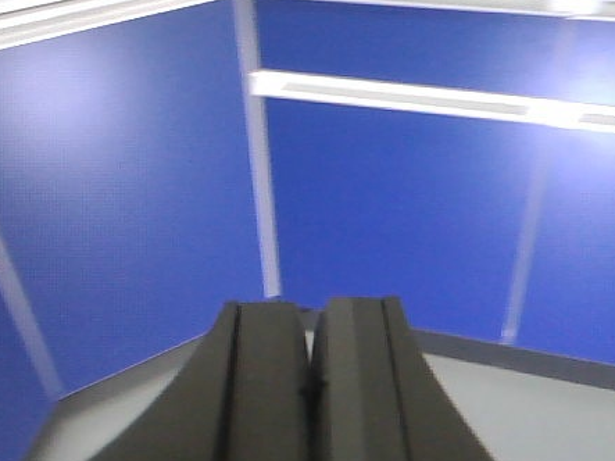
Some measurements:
Query: Work out how far pixel [34, 207] is from the camera's viewpoint.
Result: Roughly 83.8 cm.
Query: Depth to pixel [271, 435], please.
Result: Roughly 8.6 cm.
Query: Tell me which of pixel [228, 135] and pixel [603, 408] is more distant from the lens.
Result: Pixel [603, 408].
Query: Between pixel [56, 238] and pixel [117, 347], which is further from where the shot was taken?
Result: Pixel [117, 347].
Query: Any idea how far pixel [603, 408] is from pixel [56, 238]?
Result: Roughly 93.3 cm.
